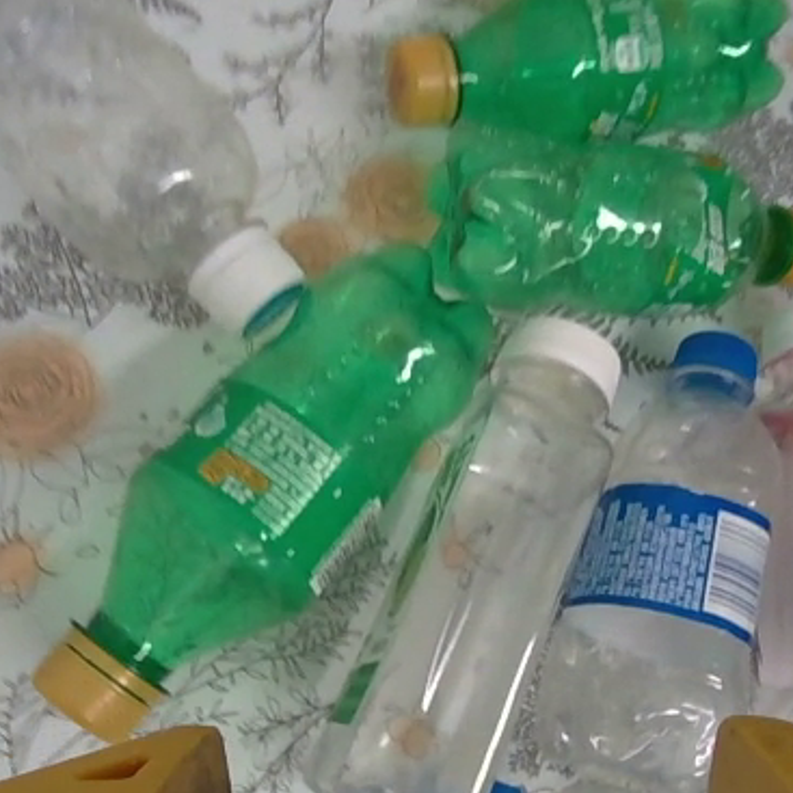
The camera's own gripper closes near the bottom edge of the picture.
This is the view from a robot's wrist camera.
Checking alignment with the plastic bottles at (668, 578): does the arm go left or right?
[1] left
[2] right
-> 2
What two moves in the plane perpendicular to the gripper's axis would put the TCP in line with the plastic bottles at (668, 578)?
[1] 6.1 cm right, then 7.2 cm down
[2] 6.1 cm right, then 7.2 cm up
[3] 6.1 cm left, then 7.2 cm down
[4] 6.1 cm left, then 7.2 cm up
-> 1
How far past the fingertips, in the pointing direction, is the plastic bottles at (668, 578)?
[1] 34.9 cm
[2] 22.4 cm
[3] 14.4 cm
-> 3
